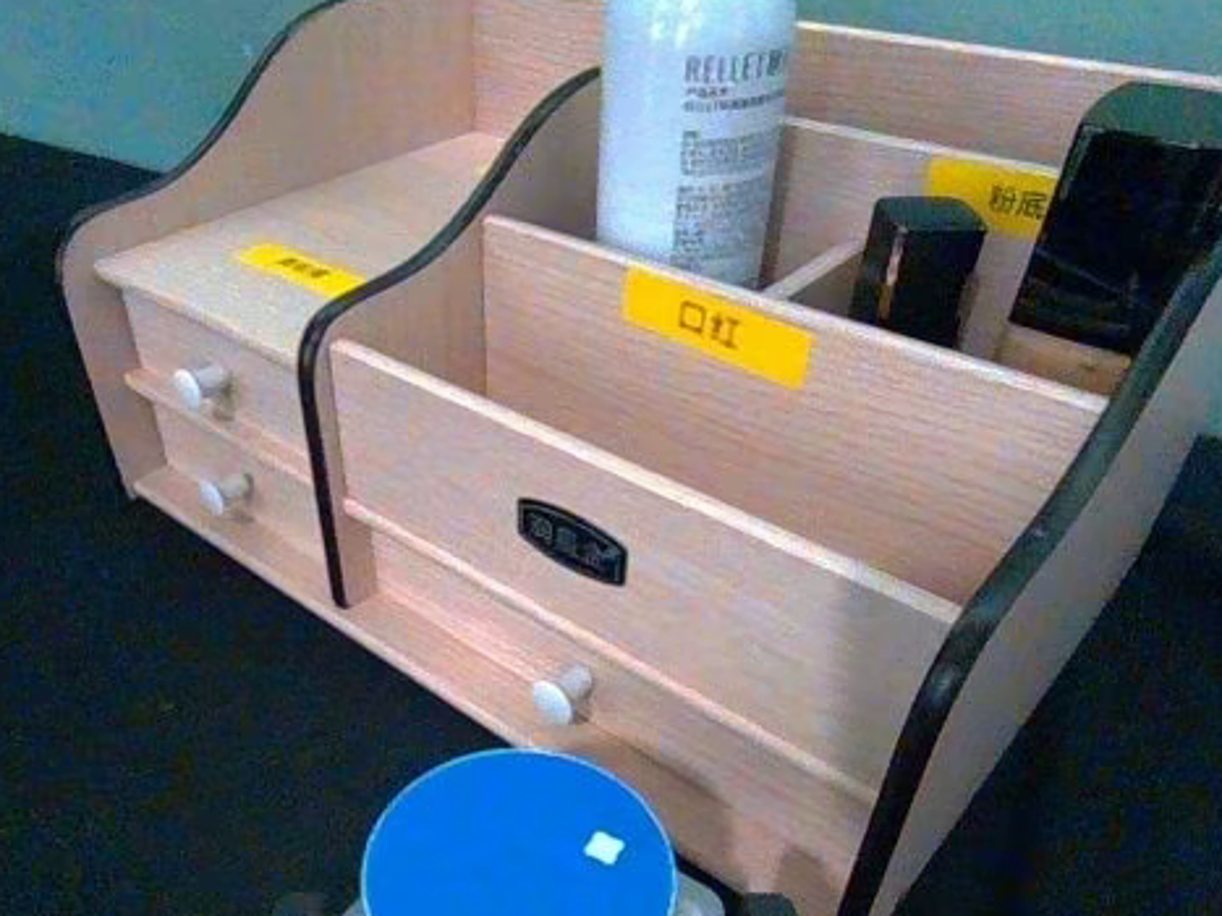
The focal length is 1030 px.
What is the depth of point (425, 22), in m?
0.365
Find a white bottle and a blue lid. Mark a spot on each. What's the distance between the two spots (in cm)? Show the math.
White bottle: pixel (697, 37), depth ≈ 22.4 cm
Blue lid: pixel (519, 867), depth ≈ 17.5 cm
Offset in the image plane ≈ 17.3 cm
Depth offset = 22.4 - 17.5 = 4.9 cm
Total distance = √(offset in the image plane² + depth offset²) = √(17.3² + 4.9²) = 18.0 cm
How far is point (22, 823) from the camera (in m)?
0.257
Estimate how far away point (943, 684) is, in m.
0.160
